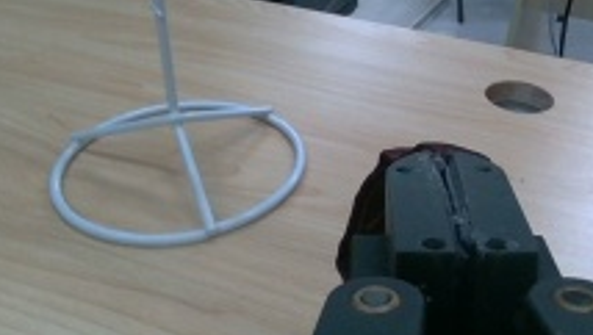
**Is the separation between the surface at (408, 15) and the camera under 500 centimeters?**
yes

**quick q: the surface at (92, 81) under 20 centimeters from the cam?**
no

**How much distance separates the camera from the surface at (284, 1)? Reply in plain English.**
Depth: 164.7 centimeters.

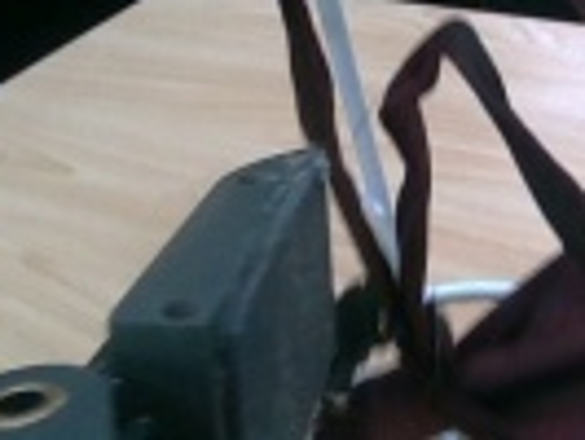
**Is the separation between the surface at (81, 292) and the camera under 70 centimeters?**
yes

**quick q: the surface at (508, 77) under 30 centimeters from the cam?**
no

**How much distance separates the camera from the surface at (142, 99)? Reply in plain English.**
Depth: 53.7 centimeters.

